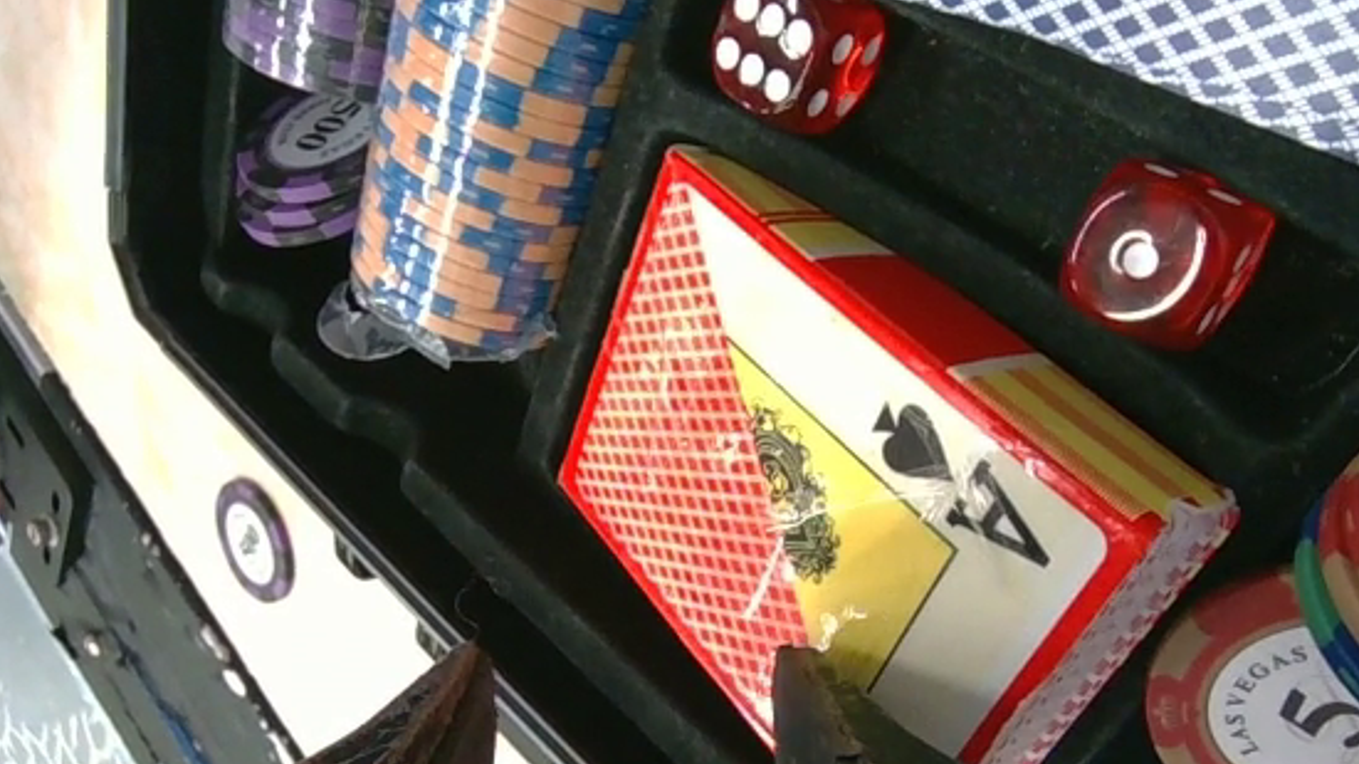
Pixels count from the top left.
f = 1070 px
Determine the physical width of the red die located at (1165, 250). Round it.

2 cm

